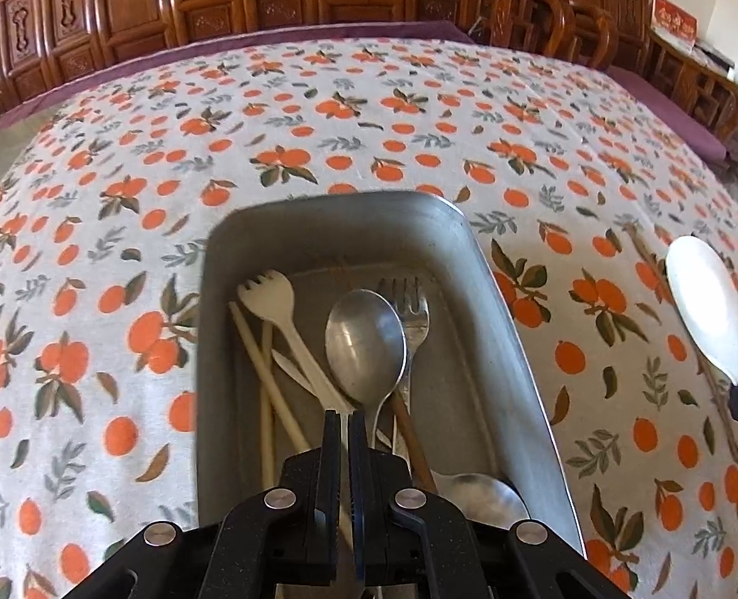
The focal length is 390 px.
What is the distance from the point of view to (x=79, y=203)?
26.4 cm

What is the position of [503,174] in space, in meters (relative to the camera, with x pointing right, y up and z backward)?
(0.112, 0.105, -0.296)

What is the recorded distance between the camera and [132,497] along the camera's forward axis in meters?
0.139

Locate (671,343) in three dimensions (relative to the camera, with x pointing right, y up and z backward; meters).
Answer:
(0.212, -0.026, -0.208)

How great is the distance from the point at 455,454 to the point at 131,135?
0.417 metres

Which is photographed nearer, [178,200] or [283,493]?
[283,493]

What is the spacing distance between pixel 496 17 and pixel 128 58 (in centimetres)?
110.5

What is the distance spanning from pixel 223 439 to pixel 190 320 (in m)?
0.089

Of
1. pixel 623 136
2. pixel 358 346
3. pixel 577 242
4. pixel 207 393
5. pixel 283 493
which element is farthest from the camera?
pixel 623 136

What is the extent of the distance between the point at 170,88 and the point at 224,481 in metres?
0.491

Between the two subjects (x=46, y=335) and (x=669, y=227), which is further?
(x=669, y=227)

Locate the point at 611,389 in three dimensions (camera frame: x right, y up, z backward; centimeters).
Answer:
(14.1, -4.9, -18.7)

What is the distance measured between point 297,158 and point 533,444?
0.262 meters

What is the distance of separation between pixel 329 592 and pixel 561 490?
0.099 m

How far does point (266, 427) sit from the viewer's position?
163 mm

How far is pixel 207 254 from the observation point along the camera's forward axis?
6.22 inches

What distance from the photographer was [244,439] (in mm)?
158

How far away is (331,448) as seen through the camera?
9.9 centimetres

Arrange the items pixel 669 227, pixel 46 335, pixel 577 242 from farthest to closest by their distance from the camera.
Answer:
pixel 669 227 > pixel 577 242 > pixel 46 335

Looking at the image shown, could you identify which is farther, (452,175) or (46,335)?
(452,175)

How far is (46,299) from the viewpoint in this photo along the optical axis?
8.02 inches

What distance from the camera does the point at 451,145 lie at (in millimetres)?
316

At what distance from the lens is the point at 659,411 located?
0.179 metres
